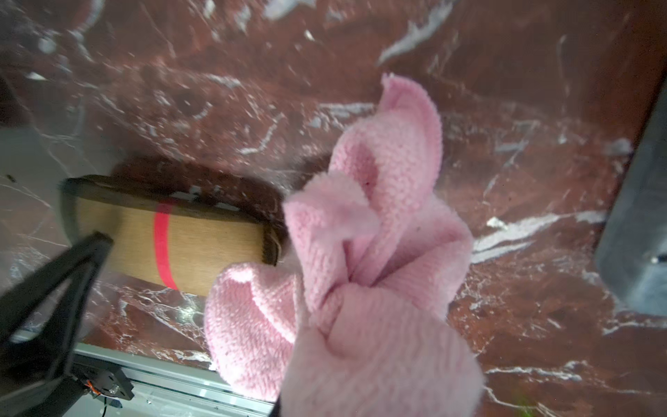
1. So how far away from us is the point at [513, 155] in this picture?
4.5 in
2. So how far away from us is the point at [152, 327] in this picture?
10.5 in
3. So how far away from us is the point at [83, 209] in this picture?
5.9 in
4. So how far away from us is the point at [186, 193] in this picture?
6.6 in
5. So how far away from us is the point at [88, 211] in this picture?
5.9 in
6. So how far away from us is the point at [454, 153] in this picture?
4.7 in
